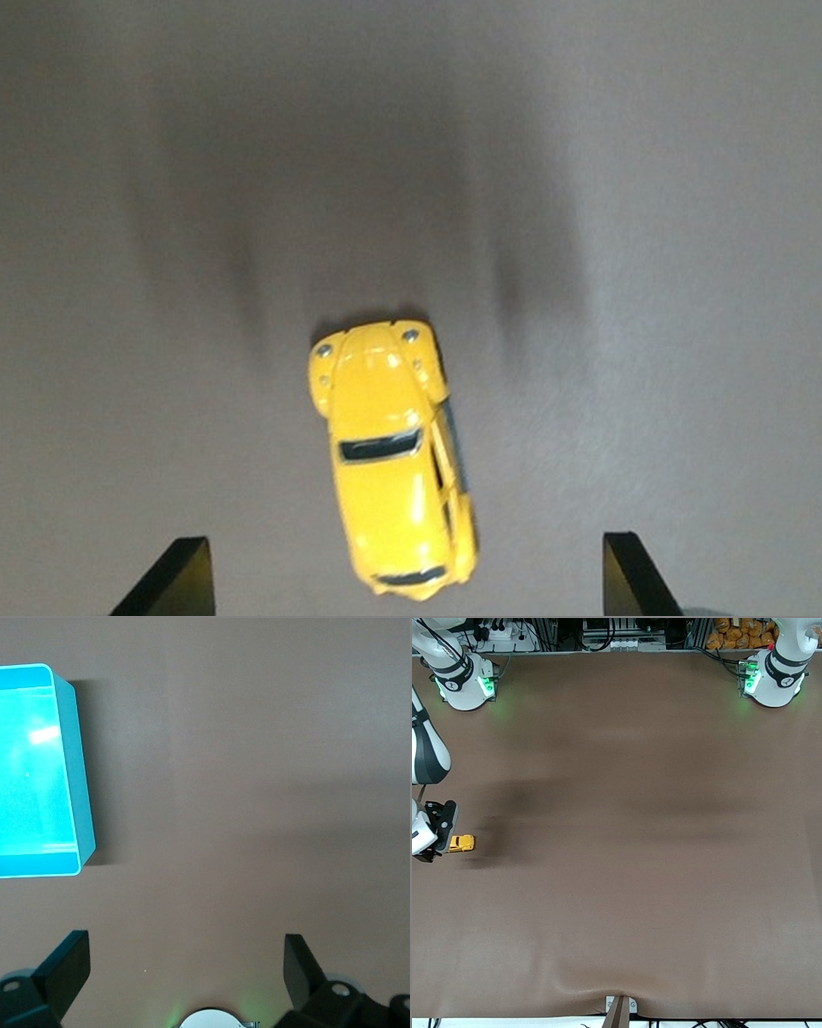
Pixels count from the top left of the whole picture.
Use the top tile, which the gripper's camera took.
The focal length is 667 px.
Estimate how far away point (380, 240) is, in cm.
23.7
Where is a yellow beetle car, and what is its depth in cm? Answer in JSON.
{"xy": [390, 460], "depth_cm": 21.2}
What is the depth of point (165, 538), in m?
0.259
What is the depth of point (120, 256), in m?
0.242
